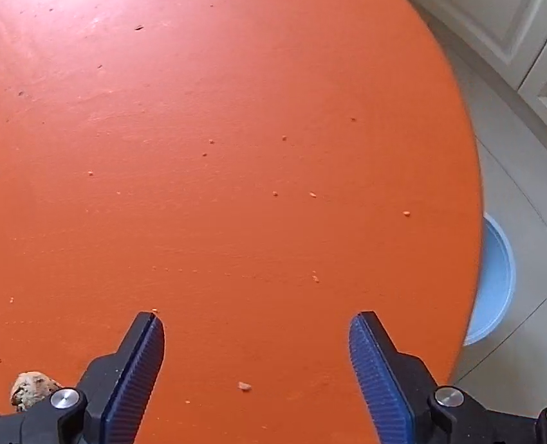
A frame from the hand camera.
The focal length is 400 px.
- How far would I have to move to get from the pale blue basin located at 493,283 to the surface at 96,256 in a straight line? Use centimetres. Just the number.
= 63.0
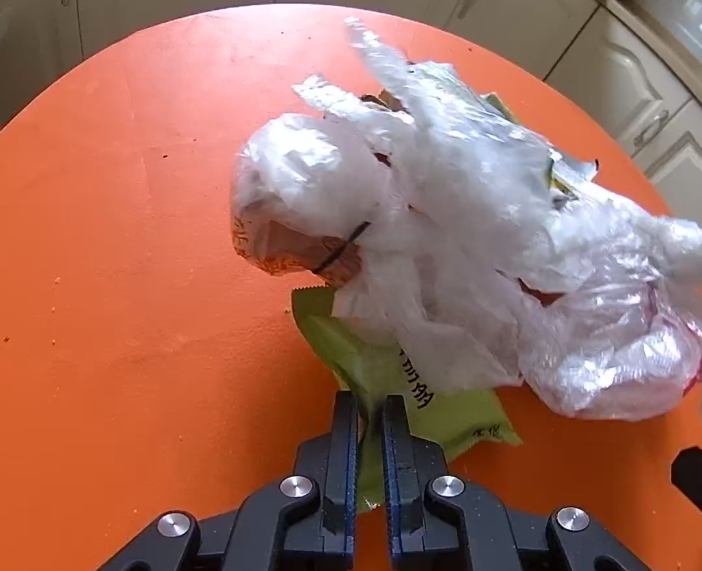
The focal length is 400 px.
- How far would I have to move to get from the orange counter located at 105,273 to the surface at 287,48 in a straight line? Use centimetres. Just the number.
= 20.9
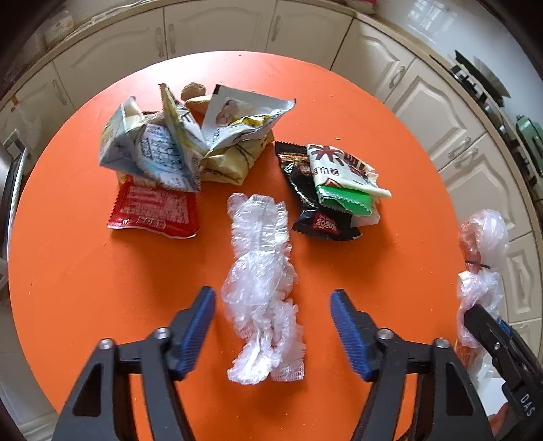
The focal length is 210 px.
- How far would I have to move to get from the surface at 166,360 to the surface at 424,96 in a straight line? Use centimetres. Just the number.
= 102.7
